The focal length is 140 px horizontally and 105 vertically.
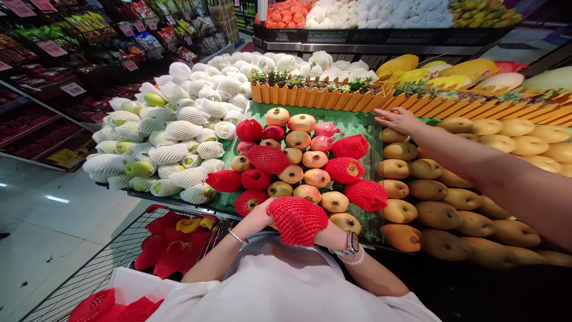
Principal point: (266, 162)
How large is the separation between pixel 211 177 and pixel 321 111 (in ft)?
1.854

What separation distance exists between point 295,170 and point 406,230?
349 mm

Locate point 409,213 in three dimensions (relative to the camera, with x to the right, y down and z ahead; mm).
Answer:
(396, 186, 390)

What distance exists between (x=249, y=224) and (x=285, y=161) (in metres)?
0.241

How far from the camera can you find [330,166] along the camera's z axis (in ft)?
1.482

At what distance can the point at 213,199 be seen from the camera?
500 millimetres

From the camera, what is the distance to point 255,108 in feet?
2.101

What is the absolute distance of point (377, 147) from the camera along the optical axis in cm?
53.2

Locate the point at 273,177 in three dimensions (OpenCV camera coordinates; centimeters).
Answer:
(2.2, 6.5, 49.5)

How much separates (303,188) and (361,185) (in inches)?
6.29

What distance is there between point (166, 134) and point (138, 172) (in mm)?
193

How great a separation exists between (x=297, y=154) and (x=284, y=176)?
11.1 cm

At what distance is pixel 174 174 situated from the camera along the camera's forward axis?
479 millimetres

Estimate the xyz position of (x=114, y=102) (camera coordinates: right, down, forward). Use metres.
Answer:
(-0.687, -0.362, 0.633)

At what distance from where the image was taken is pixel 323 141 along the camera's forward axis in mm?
481

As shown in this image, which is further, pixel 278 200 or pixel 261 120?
pixel 261 120

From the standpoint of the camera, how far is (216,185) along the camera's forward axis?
0.396m

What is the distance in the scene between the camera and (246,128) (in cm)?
47.4

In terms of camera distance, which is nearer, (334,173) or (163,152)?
(334,173)

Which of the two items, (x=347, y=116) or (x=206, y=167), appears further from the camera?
(x=347, y=116)

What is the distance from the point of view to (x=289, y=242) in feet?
0.892

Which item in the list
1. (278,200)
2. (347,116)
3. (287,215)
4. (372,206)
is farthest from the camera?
(347,116)

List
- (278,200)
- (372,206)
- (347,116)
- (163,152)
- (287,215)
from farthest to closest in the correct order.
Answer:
1. (347,116)
2. (163,152)
3. (372,206)
4. (278,200)
5. (287,215)
